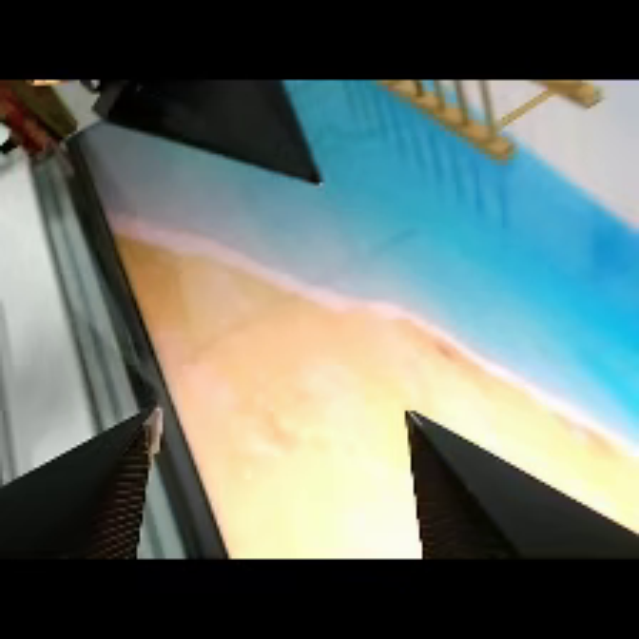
Give me the direct distance from the point at (280, 195) to the point at (338, 377). (Unit: metres)
=> Approximately 0.271 m.
what depth is the point at (375, 497) at
(Unit: metres)
=> Approximately 0.461 m.
How far does the point at (338, 377) lie from the point of view of this shot? (Unit: metres)
=> Approximately 0.537 m.
Tell me the distance between the camera and the point at (280, 195). (Unit: metres)
=> Approximately 0.720 m.
